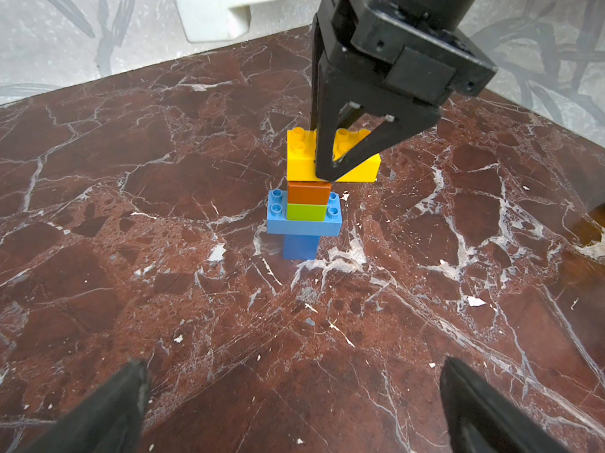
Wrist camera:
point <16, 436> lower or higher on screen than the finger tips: lower
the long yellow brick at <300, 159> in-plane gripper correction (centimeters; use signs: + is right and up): [+0.5, +2.6]
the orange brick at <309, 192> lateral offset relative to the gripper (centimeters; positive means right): +1.2
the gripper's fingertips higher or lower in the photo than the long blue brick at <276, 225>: lower
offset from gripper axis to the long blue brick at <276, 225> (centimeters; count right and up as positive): [-1.5, -3.6]
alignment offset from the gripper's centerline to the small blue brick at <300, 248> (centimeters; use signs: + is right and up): [+0.6, -6.8]
